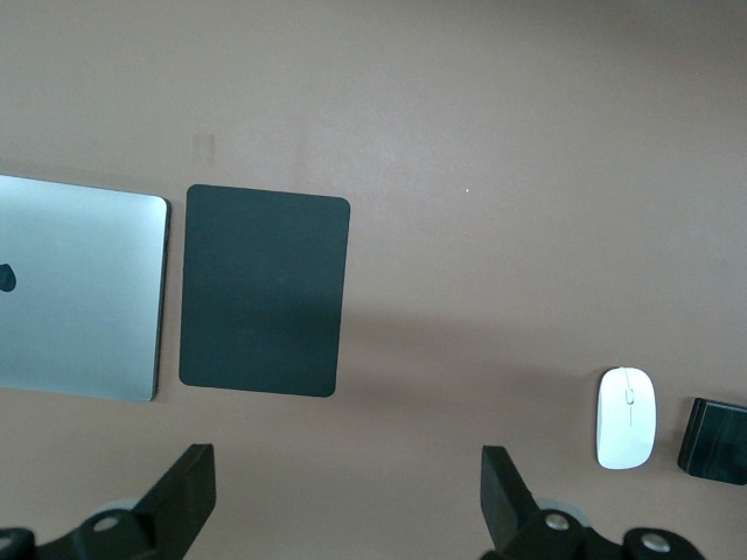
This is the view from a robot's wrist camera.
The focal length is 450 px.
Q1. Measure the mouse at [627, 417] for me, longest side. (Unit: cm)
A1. Around 11.0 cm long.

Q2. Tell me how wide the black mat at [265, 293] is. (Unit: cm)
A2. About 16.0 cm, judging by the image.

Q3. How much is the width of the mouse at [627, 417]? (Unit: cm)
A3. 6.3 cm or so.

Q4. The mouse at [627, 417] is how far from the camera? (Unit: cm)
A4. The depth is 46.6 cm.

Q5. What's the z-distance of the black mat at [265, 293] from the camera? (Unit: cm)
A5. Looks like 45.9 cm.

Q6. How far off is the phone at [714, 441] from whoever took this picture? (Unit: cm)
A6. About 48.2 cm.

